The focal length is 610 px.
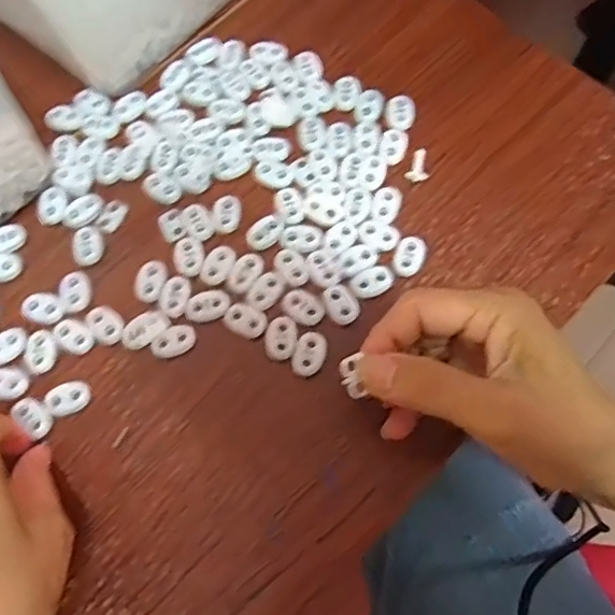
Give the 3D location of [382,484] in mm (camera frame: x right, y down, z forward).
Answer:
(37, 87, 300)

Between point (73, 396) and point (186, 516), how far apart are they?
85 mm

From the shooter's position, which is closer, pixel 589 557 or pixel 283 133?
pixel 283 133

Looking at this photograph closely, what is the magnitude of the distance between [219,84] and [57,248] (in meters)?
0.14

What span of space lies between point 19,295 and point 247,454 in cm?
15.4

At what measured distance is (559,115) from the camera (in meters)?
0.37

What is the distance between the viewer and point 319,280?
1.090ft

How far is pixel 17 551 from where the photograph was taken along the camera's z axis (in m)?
0.23

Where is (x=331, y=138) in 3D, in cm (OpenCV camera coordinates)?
(1.4, -10.0, 35.9)

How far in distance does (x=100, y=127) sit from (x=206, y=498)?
0.23m

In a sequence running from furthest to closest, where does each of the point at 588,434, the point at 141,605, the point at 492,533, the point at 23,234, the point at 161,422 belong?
the point at 492,533 > the point at 23,234 > the point at 161,422 > the point at 141,605 > the point at 588,434

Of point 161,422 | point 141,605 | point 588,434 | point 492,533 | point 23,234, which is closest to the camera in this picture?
point 588,434

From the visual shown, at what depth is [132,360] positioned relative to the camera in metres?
0.33

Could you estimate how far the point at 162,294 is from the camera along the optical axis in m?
0.33

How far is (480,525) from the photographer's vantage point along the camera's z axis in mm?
399

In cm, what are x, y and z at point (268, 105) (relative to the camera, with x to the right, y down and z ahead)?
(-2.4, -12.2, 36.8)

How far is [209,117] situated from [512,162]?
18.3cm

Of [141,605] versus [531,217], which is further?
[531,217]

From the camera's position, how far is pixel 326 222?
0.34 metres

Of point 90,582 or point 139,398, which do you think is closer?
point 90,582

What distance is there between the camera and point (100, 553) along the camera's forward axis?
0.29 metres

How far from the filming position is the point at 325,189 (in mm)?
348

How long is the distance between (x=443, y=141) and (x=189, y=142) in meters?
0.15
